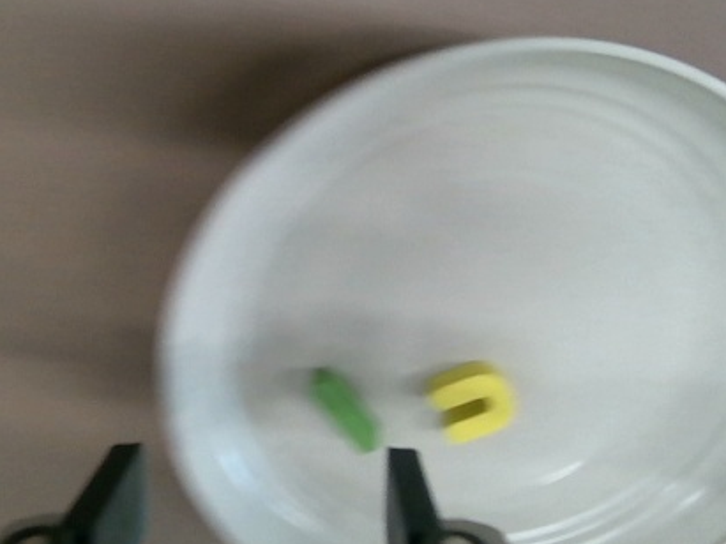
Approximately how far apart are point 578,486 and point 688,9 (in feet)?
0.511

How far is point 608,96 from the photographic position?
0.185 metres

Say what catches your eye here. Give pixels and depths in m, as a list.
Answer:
- round cream-beige plate (663, 159): 0.198 m

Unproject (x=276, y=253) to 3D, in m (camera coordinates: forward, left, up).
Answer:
(0.200, 0.026, 0.006)

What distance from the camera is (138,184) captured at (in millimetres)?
199

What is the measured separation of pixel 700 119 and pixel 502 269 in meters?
0.067

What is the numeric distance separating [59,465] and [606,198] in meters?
0.203

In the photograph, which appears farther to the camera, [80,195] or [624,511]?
[624,511]

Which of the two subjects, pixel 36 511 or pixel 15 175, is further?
pixel 36 511

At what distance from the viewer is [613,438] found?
0.238m

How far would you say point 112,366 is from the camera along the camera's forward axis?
0.223 m

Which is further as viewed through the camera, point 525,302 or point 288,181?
point 525,302

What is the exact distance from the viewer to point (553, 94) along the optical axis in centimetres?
18.6

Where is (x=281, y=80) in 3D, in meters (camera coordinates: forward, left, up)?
(0.189, 0.023, 0.054)

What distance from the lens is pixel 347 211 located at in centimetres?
20.0

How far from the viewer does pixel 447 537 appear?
0.119 metres

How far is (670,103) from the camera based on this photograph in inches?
7.23

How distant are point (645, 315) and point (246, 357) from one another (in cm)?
12.5
